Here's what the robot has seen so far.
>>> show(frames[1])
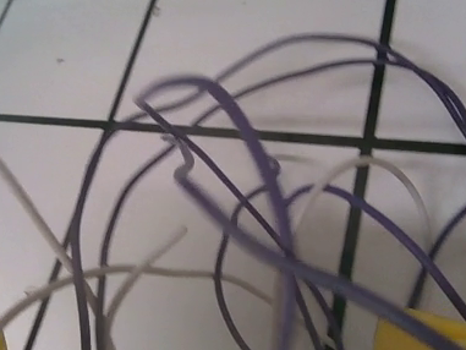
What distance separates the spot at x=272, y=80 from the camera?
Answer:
~17.2 centimetres.
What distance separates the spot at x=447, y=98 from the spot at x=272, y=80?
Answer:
~5.6 centimetres.
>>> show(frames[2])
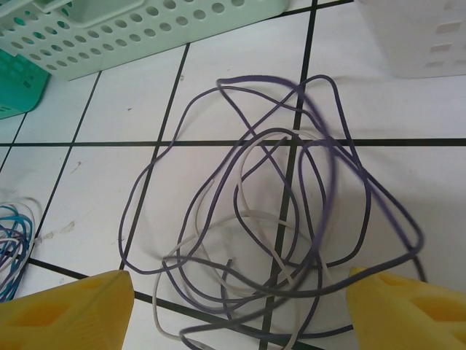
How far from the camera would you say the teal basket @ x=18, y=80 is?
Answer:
~27.7 centimetres.
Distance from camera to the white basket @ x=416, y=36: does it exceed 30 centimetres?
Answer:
No.
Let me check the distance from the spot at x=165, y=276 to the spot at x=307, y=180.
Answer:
~9.8 centimetres.
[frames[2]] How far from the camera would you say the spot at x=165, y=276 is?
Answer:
~16.8 centimetres.
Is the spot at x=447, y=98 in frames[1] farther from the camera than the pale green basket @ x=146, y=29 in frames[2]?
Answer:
No.
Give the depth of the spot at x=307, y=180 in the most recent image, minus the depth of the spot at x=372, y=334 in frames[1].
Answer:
2.1 centimetres.
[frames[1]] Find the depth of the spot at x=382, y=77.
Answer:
~15.8 centimetres.
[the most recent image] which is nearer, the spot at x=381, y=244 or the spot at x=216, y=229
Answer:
The spot at x=381, y=244.
